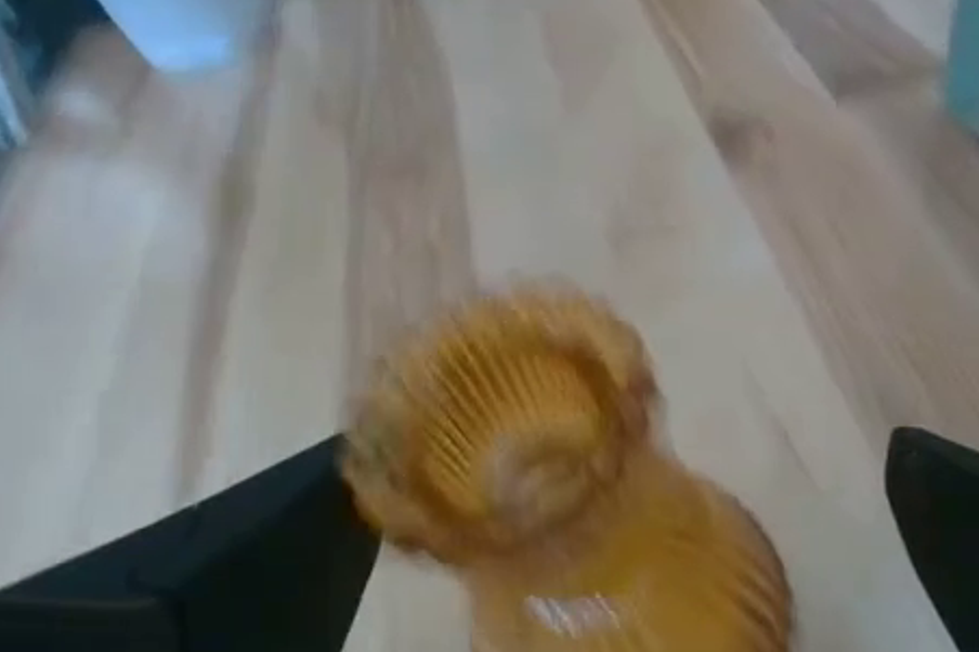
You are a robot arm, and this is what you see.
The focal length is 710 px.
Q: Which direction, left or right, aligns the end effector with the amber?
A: left
